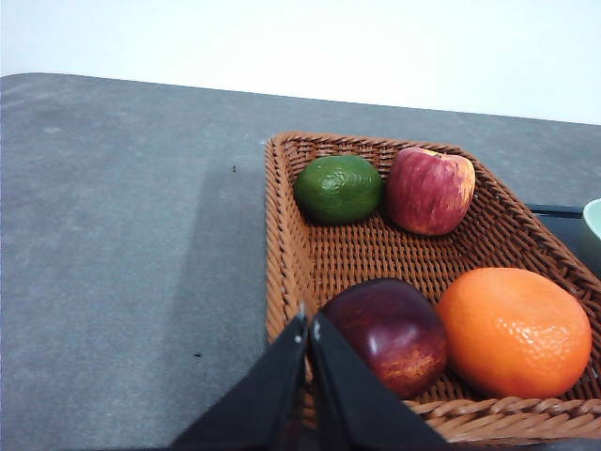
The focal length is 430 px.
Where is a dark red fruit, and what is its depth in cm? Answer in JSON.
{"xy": [394, 334], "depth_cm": 19.5}
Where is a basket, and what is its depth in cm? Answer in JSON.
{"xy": [282, 235], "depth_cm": 25.5}
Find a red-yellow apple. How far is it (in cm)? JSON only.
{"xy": [430, 190], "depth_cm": 33.4}
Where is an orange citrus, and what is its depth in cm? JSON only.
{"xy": [514, 331], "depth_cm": 20.9}
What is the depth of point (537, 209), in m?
0.46
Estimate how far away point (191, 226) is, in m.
0.36
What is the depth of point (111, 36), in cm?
64.7
